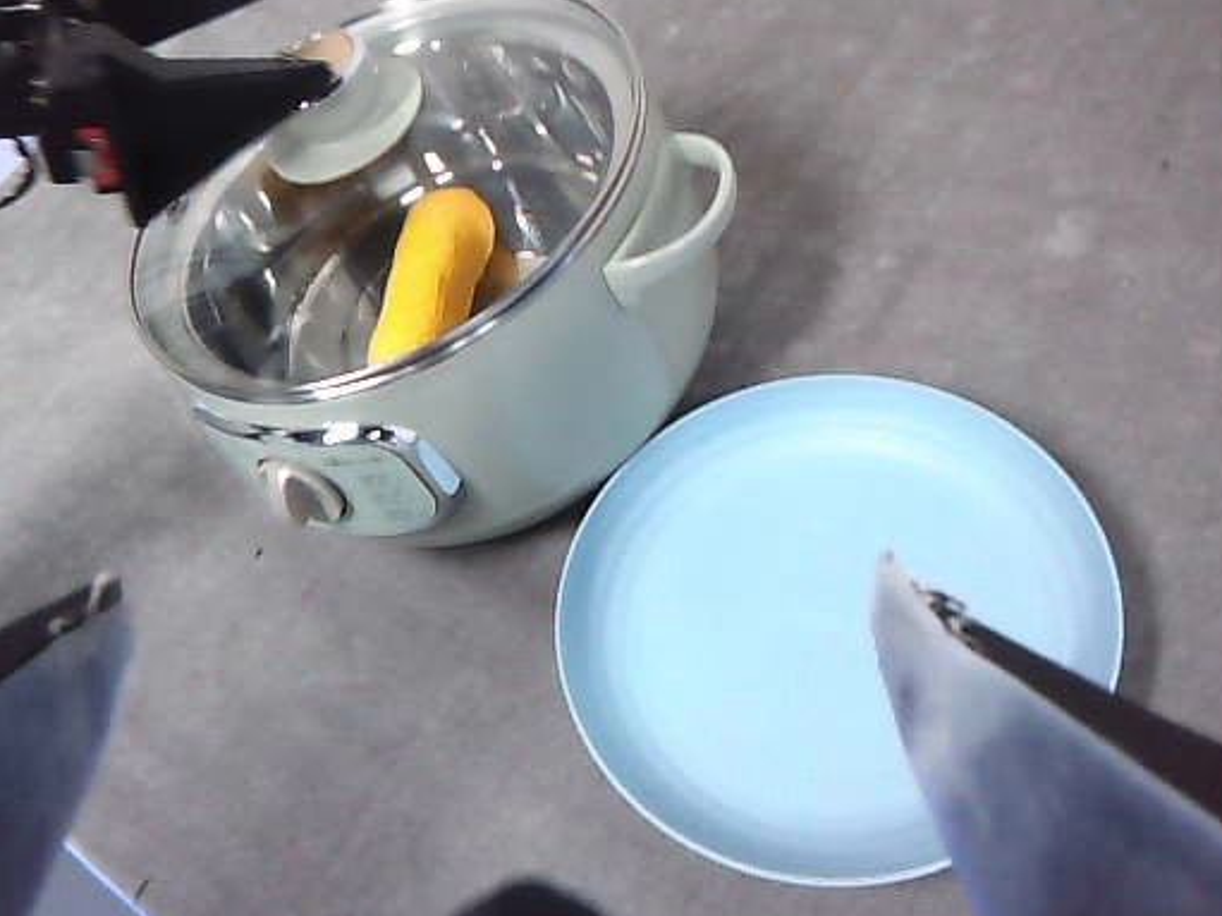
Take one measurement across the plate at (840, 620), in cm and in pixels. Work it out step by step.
Physical size ≈ 20.0 cm
Opposite edges: (644, 816), (1009, 425)
Apparent size = √((1009 - 644)² + (816 - 425)²) = 535 px
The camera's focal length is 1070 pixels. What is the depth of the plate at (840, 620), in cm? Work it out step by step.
Depth = focal length × physical size / apparent size = 1070 × 20.0 / 535 = 40.0 cm
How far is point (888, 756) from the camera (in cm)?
37.5
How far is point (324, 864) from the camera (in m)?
0.436
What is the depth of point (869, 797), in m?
0.371
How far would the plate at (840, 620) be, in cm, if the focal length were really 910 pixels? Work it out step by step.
Depth = focal length × physical size / apparent size = 910 × 20.0 / 535 = 34.0 cm
